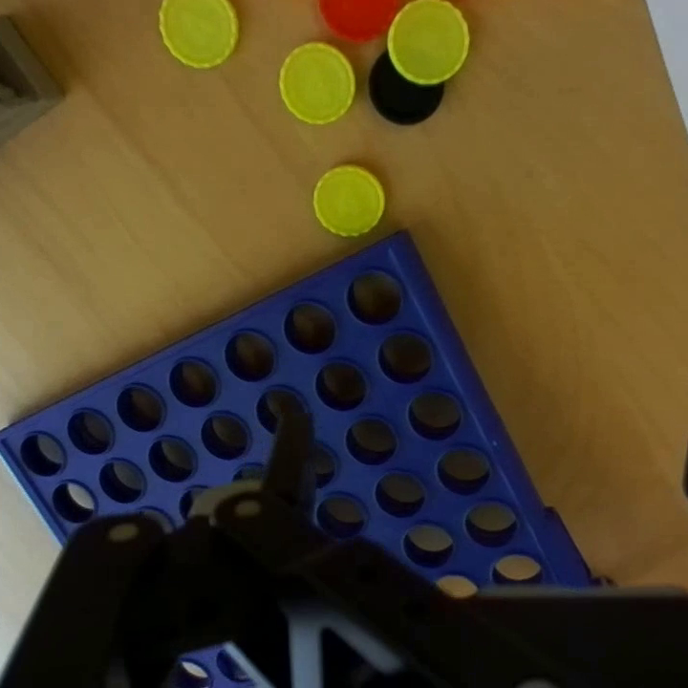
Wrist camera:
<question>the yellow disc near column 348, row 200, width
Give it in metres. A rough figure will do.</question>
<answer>0.03 m</answer>
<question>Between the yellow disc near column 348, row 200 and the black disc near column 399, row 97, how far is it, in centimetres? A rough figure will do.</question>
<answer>5 cm</answer>
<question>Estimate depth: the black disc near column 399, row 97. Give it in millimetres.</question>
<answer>291 mm</answer>
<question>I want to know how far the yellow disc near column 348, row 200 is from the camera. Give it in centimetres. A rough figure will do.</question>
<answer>31 cm</answer>
